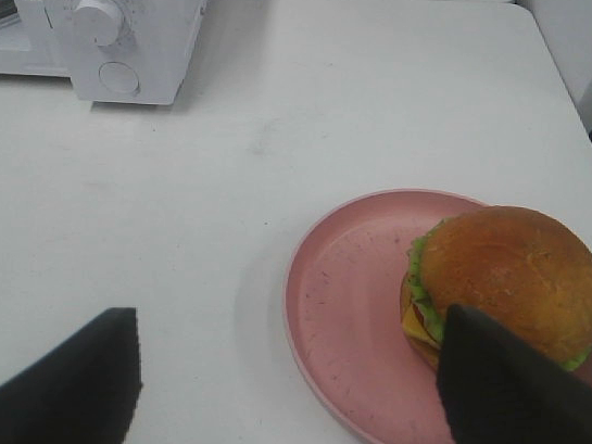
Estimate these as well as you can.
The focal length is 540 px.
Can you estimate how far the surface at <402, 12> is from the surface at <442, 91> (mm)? 154
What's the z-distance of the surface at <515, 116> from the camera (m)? 0.546
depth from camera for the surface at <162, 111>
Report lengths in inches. 21.0
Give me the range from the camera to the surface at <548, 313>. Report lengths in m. 0.293
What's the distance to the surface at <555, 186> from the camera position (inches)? 19.2
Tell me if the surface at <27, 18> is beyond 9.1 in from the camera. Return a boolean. True
